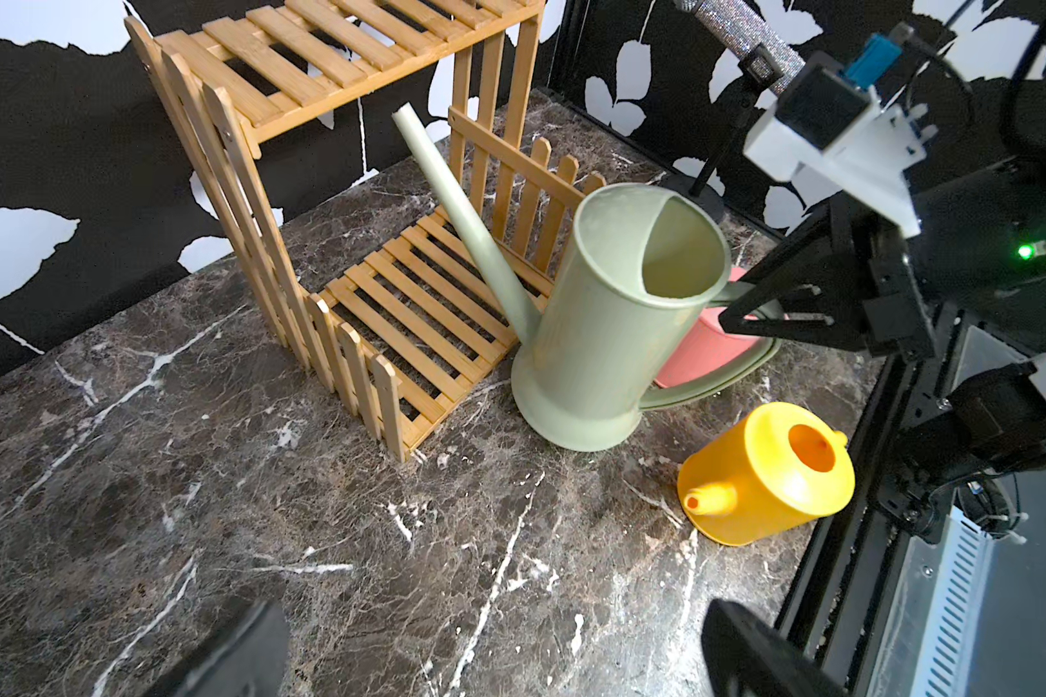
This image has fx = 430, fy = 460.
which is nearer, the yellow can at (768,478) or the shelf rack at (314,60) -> The shelf rack
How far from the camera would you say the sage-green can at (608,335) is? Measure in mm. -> 319 mm
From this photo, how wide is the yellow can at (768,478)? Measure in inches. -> 3.8 in
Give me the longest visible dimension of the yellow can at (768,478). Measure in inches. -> 6.1 in
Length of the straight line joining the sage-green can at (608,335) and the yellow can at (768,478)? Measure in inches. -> 7.0 in
